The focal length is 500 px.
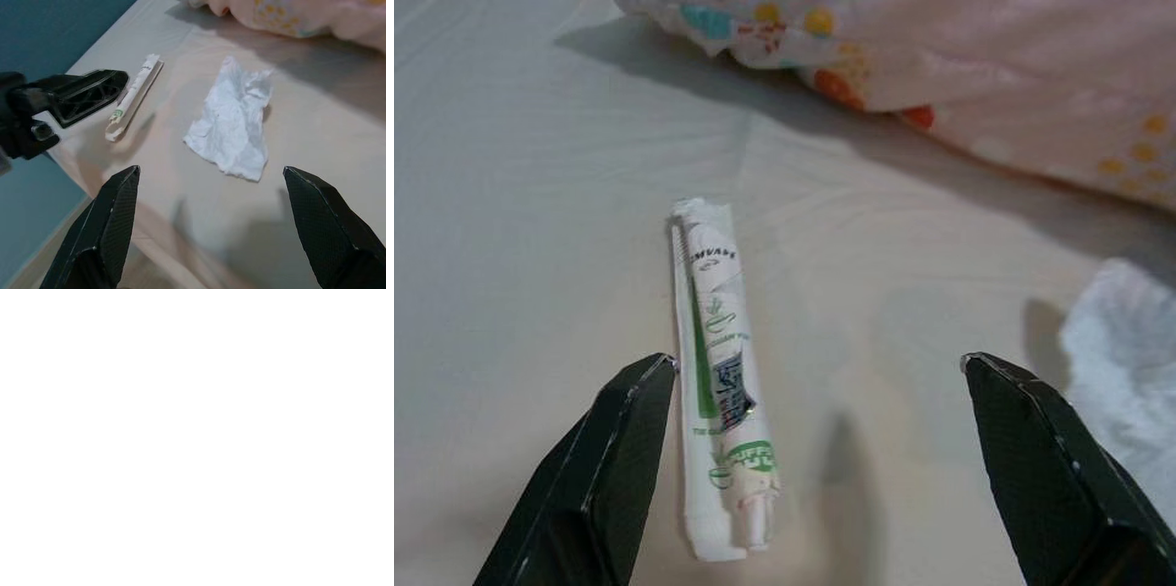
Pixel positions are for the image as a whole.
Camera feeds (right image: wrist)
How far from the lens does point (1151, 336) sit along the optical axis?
0.640 ft

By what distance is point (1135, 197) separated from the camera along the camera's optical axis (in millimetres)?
205

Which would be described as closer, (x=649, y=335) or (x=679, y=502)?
(x=679, y=502)

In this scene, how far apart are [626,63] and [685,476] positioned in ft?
1.016

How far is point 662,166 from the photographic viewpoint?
0.931 feet

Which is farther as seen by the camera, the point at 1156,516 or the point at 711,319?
the point at 711,319

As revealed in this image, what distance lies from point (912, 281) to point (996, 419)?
0.436 ft

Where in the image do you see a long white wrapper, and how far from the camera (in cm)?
(718, 404), 17.8 cm

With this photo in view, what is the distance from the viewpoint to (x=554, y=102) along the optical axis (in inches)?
13.25

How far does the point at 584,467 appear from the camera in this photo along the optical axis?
0.241 ft

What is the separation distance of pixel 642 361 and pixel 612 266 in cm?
14.6

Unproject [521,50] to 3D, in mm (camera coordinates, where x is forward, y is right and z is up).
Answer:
(387, -210, 189)

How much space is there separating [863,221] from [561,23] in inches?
12.99

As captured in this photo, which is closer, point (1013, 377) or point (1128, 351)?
point (1013, 377)

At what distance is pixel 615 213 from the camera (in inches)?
10.24

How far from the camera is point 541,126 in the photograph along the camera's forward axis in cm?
31.8

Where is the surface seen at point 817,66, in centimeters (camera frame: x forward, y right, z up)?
(25.2, 1.4, 11.4)

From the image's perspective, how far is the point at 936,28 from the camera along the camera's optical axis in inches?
8.16
